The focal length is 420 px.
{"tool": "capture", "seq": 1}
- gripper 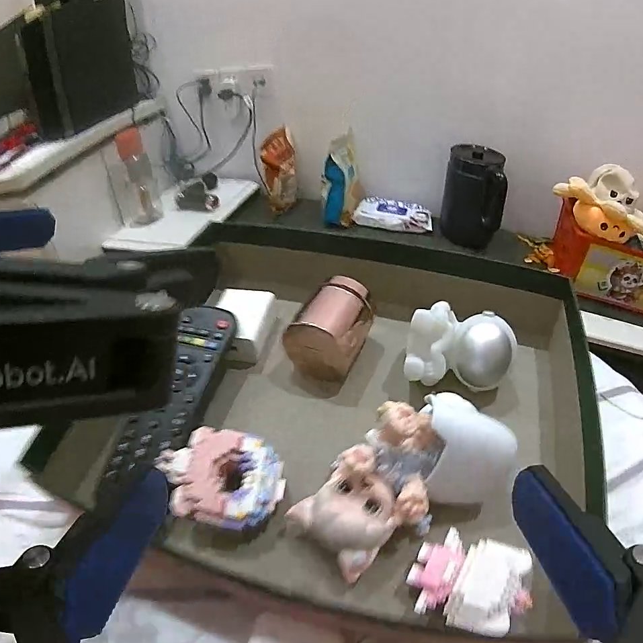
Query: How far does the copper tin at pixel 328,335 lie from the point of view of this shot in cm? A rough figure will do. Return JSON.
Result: {"answer_cm": 24}
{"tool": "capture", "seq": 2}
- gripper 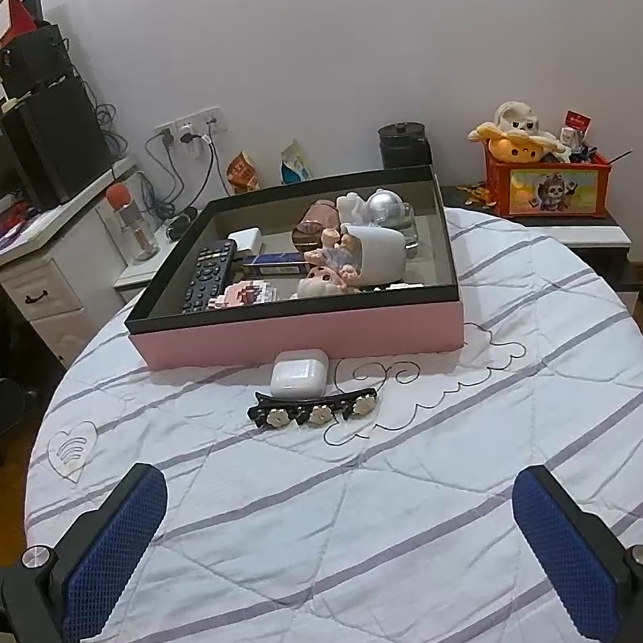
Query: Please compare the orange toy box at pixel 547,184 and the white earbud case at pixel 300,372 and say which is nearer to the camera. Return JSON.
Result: {"answer": "white earbud case"}
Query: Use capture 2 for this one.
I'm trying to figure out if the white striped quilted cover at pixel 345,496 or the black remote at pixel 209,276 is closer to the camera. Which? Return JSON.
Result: {"answer": "white striped quilted cover"}
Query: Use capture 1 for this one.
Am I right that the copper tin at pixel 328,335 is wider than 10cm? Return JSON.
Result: {"answer": false}
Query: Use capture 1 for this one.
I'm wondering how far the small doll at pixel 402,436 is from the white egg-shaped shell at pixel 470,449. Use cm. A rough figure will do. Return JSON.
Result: {"answer_cm": 3}
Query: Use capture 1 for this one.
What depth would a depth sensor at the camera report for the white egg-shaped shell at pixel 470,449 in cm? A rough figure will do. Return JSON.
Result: {"answer_cm": 18}
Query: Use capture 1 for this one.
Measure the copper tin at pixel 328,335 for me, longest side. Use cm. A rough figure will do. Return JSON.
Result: {"answer_cm": 7}
